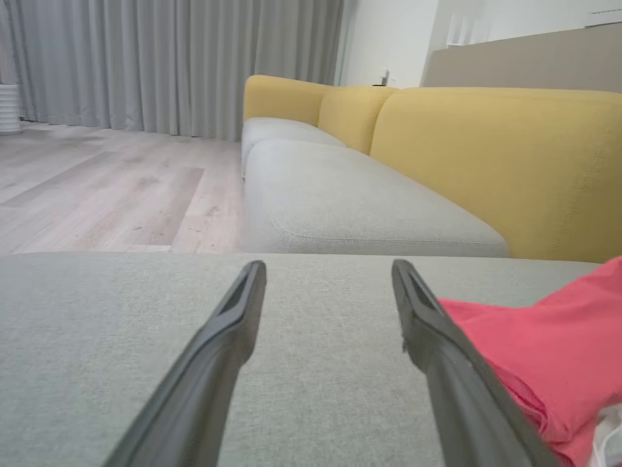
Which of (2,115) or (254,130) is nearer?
(254,130)

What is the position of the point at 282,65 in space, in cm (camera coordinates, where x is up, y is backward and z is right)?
(172.1, -331.6, -28.8)

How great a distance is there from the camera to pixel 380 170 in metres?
1.114

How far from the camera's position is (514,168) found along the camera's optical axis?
74.4cm

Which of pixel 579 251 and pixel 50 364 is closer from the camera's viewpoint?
pixel 50 364

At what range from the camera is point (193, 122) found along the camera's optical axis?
3.336 m

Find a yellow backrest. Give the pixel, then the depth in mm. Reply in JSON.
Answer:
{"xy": [529, 162], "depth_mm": 708}

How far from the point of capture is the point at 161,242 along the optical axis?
1.174 meters

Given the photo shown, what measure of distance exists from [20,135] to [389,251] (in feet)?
10.138

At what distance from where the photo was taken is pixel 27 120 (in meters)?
3.012

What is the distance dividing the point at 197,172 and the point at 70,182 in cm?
68.7

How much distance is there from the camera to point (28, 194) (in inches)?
56.32

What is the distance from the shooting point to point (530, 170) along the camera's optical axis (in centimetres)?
70.2

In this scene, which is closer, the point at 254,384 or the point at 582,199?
the point at 254,384

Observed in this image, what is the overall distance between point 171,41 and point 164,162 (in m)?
1.541

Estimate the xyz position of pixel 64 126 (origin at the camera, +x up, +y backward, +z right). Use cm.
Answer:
(98.8, -300.2, -228.3)

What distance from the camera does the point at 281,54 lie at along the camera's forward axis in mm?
3272

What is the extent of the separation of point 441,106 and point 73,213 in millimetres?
1474
